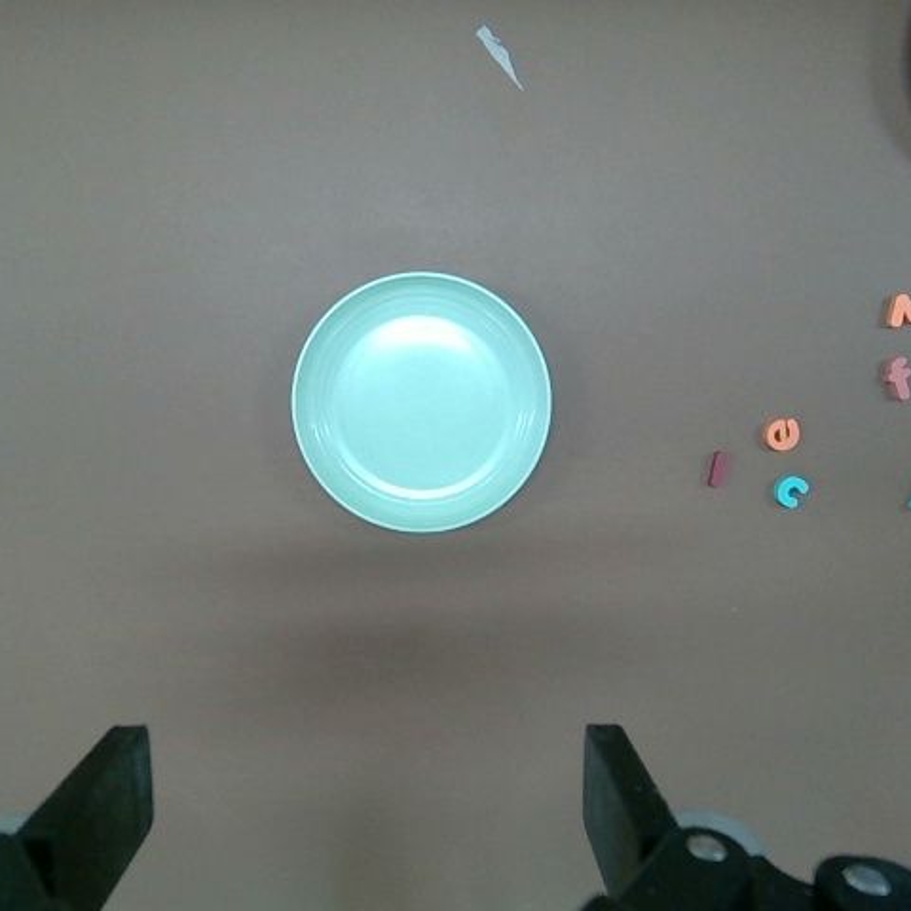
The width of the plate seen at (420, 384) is 195 millimetres.
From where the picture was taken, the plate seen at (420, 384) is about 574 millimetres away.
